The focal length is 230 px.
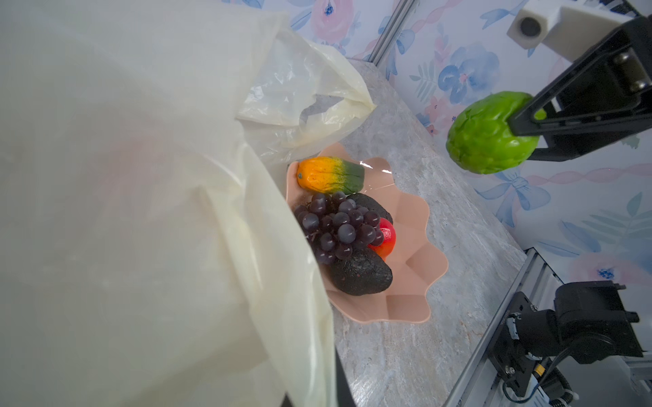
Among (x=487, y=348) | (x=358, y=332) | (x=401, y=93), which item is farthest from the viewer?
(x=401, y=93)

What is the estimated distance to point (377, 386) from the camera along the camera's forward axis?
271 mm

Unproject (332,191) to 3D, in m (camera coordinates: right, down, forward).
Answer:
(0.014, -0.019, 0.301)

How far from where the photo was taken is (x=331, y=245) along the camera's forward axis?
23.5 centimetres

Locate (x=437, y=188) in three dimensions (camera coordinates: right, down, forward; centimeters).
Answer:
(27.8, -4.1, 54.4)

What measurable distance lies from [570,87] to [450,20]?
651 mm

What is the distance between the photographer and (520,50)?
55.1 centimetres

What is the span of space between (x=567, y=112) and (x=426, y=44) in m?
0.68

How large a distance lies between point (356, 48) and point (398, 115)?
272 mm

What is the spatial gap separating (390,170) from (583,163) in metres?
0.48

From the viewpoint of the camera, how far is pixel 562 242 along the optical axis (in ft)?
1.87

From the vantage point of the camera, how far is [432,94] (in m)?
0.73

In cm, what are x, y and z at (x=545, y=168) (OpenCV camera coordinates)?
(55.3, -8.9, 56.1)

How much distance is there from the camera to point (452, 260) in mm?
441

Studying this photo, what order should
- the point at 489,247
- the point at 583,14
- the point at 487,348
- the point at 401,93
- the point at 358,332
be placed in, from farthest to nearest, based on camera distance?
the point at 401,93 → the point at 489,247 → the point at 487,348 → the point at 358,332 → the point at 583,14

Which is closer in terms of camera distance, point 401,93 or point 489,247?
point 489,247

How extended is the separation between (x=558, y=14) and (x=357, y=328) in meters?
0.35

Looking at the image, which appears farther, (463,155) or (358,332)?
(358,332)

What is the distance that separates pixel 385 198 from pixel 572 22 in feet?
0.88

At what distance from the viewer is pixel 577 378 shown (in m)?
0.40

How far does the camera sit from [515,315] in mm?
412

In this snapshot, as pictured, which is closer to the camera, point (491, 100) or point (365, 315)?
point (491, 100)

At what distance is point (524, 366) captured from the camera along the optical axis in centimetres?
36.5
